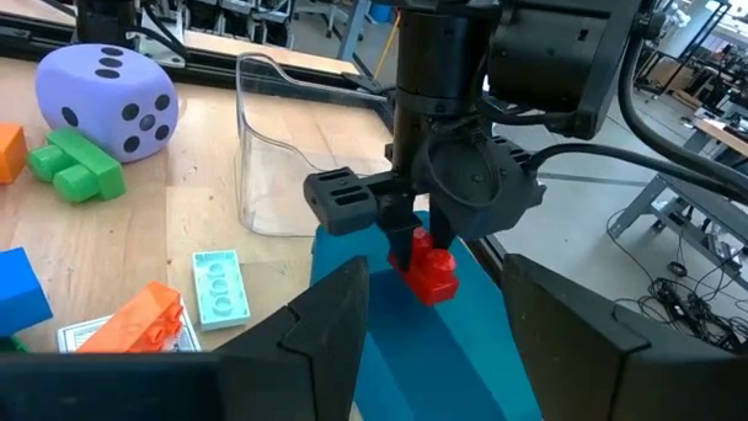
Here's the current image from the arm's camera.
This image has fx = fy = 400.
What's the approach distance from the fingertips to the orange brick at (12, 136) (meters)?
0.206 m
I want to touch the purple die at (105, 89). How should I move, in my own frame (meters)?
left by 0.247 m; up by 0.029 m; forward by 0.234 m
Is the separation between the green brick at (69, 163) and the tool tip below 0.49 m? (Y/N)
Y
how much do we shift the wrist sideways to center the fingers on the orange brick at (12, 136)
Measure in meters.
left by 0.307 m
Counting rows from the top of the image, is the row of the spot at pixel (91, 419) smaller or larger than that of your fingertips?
larger
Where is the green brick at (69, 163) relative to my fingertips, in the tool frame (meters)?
left by 0.273 m; down by 0.026 m; forward by 0.210 m
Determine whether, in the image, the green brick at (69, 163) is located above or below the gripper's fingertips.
above
